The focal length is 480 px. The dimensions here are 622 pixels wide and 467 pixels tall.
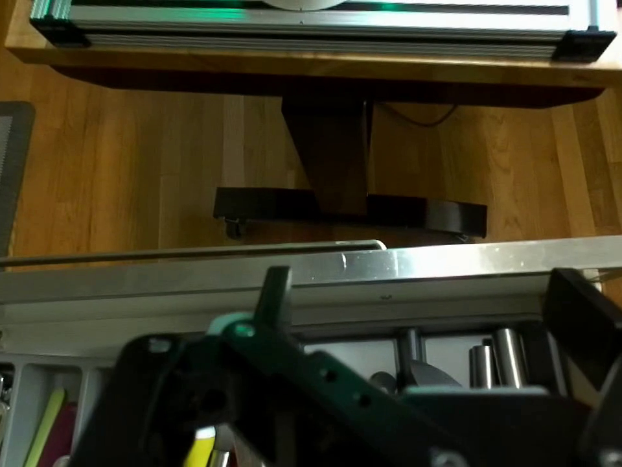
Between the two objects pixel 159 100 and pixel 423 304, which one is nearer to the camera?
pixel 423 304

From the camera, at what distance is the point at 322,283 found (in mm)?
293

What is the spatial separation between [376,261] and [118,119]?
125.3 cm

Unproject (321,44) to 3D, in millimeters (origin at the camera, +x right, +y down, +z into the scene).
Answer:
(10, -171, 430)

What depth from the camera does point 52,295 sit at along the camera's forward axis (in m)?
0.316

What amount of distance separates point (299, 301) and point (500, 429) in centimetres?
26.5

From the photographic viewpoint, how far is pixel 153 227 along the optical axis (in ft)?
4.134

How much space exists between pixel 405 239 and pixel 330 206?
284mm

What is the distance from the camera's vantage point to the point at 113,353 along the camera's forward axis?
1.401 feet

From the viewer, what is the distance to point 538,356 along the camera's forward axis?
37.4 centimetres

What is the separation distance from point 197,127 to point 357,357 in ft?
3.419

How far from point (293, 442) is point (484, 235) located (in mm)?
1016

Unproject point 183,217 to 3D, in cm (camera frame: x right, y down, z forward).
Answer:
(-33.4, -4.1, 125.6)

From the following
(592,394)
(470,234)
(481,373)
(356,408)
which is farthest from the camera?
(470,234)

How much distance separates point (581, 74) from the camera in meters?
0.418

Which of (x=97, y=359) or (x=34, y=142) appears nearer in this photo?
(x=97, y=359)

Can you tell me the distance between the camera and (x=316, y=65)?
1.484 ft

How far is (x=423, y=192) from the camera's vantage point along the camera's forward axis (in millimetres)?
1201

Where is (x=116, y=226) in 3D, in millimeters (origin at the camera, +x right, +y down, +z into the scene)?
(-510, -18, 1273)

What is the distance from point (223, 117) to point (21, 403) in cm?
101.0

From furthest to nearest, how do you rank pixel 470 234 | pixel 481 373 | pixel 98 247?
pixel 98 247
pixel 470 234
pixel 481 373

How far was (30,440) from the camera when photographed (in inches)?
16.91
